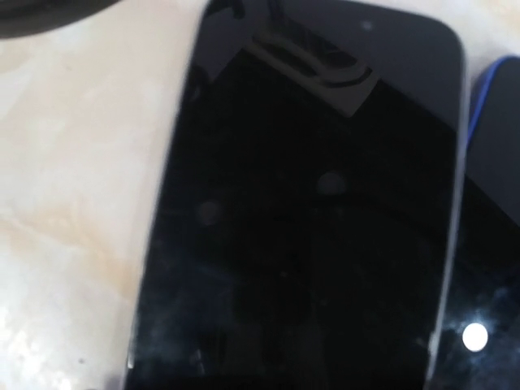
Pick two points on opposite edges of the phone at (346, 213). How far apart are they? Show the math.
Physical size ≈ 7.7 cm
Edges: (162, 183), (455, 231)
Size in the image = sqrt((455 - 162)^2 + (231 - 183)^2) = 297 px
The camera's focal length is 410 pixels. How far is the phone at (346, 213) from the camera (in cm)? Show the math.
Depth = focal length * physical size / size in the image = 410 * 7.7 / 297 = 10.6 cm
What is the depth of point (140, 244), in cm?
9.6
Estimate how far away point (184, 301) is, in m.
0.10
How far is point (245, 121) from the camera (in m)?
0.11
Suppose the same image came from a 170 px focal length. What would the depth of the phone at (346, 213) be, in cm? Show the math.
Depth = focal length * physical size / size in the image = 170 * 7.7 / 297 = 4.4 cm
